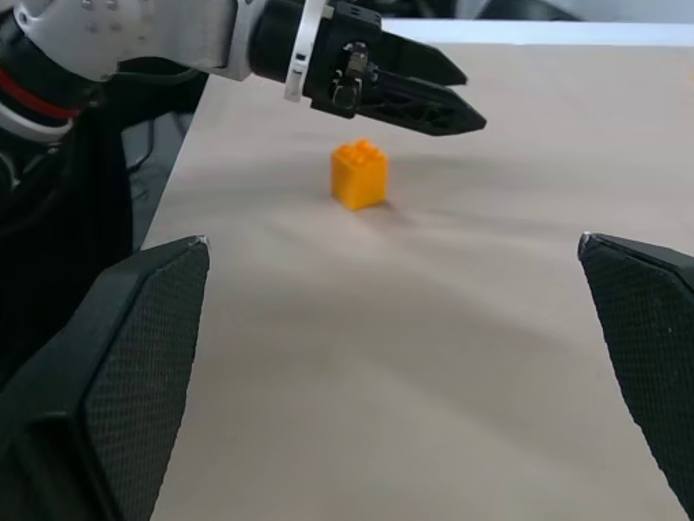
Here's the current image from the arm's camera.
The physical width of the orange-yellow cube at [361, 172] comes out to 4.0 centimeters.
